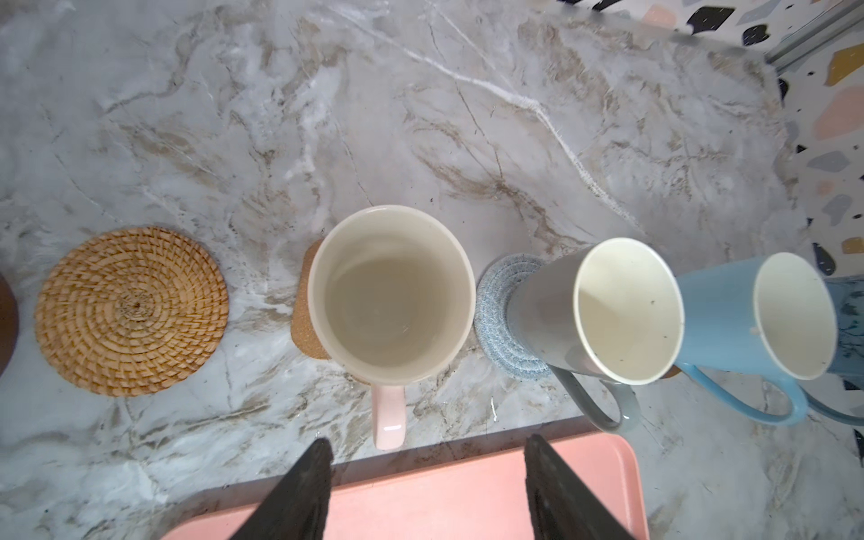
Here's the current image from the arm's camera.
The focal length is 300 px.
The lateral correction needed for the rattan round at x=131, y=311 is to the left.
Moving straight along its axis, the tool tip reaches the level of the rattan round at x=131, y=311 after 11.7 centimeters.
